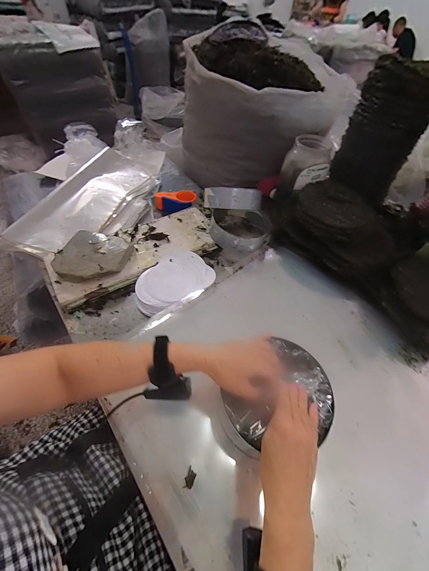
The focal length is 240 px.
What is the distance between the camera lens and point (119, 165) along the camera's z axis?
3.455 feet

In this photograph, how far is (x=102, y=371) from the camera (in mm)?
319

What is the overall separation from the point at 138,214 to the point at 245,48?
687mm

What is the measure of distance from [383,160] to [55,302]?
1.03 meters

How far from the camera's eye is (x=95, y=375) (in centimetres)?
31.6

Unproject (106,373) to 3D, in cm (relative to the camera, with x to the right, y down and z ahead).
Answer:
(-14.4, 11.7, 32.0)

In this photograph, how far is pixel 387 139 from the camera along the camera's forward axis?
2.345 ft

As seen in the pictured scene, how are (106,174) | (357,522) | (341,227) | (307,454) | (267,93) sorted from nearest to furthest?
(307,454), (357,522), (341,227), (267,93), (106,174)

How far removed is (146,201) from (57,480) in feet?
2.86

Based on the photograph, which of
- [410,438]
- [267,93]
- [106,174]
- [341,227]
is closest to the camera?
[410,438]

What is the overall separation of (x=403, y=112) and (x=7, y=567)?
108.0 centimetres

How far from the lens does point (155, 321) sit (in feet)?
1.77

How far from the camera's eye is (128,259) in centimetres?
63.0

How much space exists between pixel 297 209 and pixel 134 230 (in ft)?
1.56

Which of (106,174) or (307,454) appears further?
(106,174)

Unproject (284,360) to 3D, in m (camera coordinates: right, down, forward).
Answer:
(0.119, 0.129, 0.408)

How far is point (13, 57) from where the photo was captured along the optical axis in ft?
5.71

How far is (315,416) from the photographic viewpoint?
13.49 inches

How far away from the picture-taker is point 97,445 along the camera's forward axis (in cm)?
41.1

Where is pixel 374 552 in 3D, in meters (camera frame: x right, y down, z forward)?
(0.225, 0.377, 0.338)

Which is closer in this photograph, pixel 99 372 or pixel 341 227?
pixel 99 372

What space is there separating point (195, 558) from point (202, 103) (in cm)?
116.6

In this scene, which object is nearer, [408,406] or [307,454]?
[307,454]
